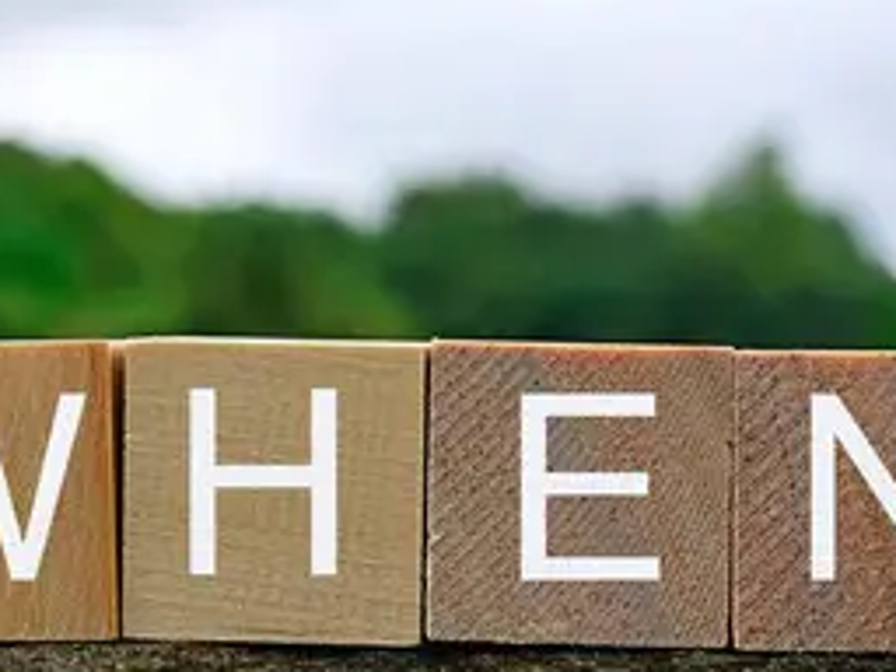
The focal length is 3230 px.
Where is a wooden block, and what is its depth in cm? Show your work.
Pixel: (579, 495)
Endpoints: (428, 467), (726, 519)
Size in pixels = sqrt((726 - 428)^2 + (519 - 467)^2) = 303 px
Physical size: about 3.0 cm
Depth = focal length * physical size / size in pixels = 3230 * 3.0 / 303 = 32.0 cm
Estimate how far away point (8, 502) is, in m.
0.333
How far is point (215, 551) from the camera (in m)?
0.332
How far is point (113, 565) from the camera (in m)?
0.334
